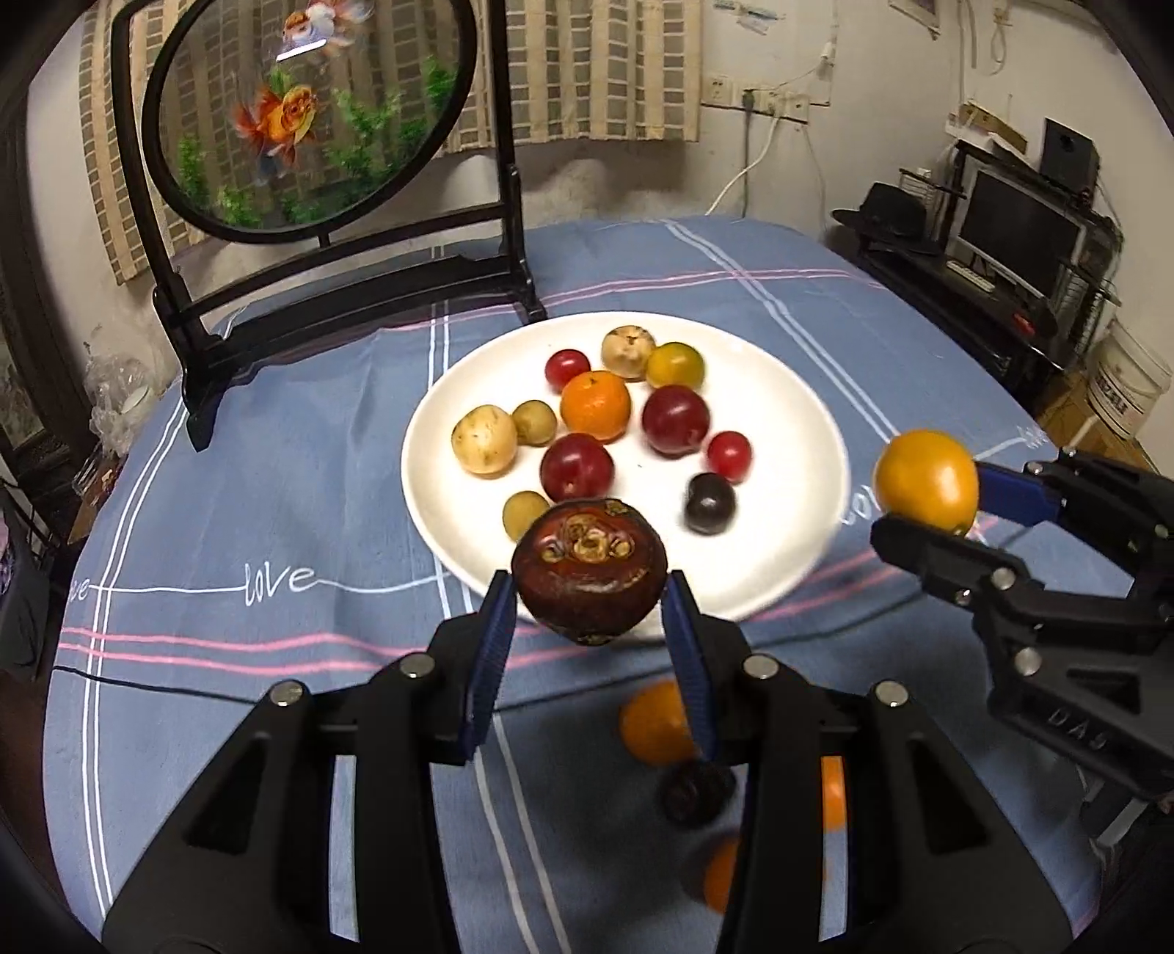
Q1. To get rid of the part of the white plate near (792, 498) with a single half-width crop, which side should I cut away, right or left?
A: right B: left
A1. A

Q2. After flipping this image so top swaps with bottom, is the white plate near (792, 498) on the right or left?
A: right B: left
A2. A

